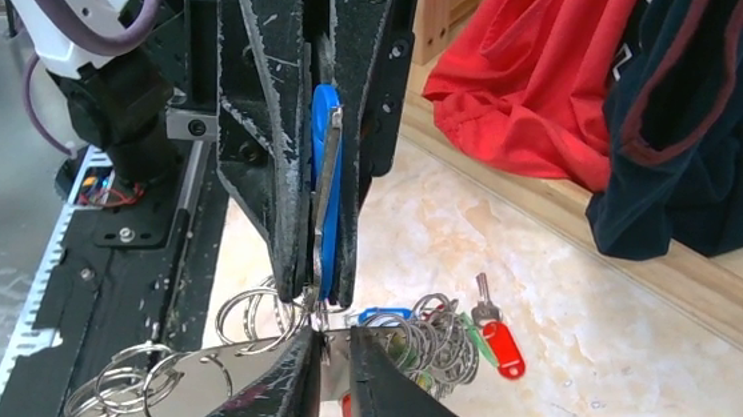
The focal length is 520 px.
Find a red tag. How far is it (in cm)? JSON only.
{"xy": [502, 347], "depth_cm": 41.2}
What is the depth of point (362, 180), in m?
0.176
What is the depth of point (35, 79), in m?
0.642
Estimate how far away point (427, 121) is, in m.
0.498
